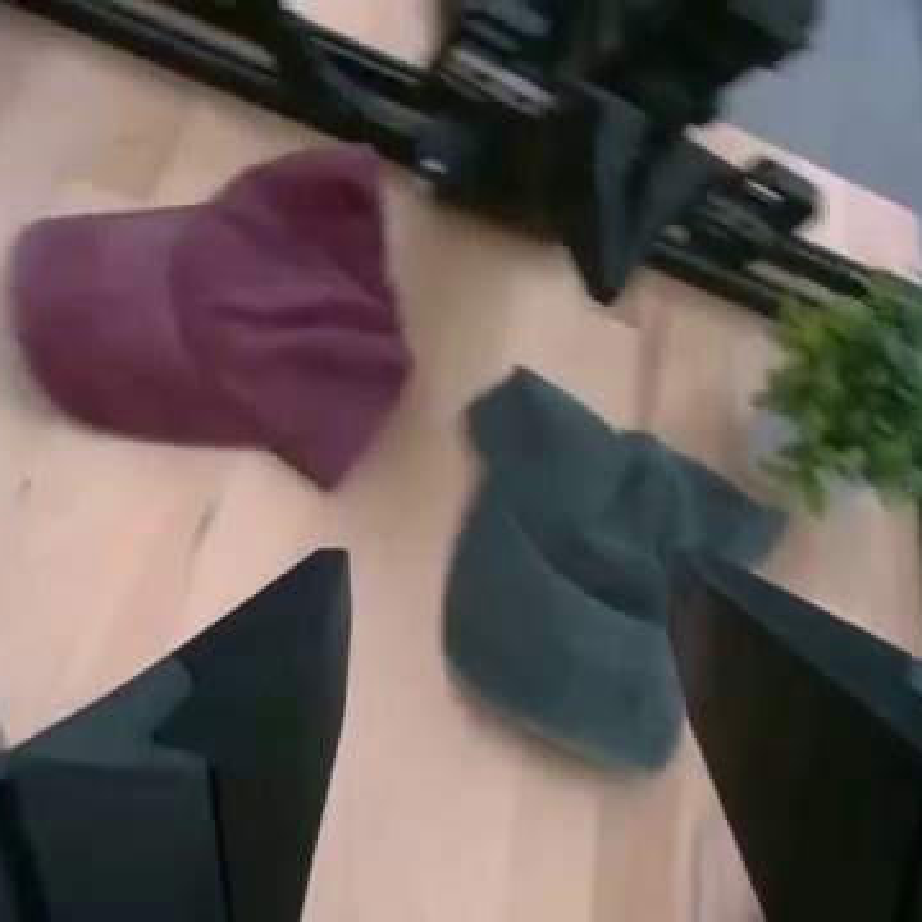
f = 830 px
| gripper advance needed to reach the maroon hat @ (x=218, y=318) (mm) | 329 |
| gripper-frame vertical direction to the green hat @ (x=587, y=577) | down |
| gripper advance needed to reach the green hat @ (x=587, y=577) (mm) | 297 |
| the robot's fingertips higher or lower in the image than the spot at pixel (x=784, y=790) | higher |
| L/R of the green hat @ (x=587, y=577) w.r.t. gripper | right |
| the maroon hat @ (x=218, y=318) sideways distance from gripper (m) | left 0.116 |
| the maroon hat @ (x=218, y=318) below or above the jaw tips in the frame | above |
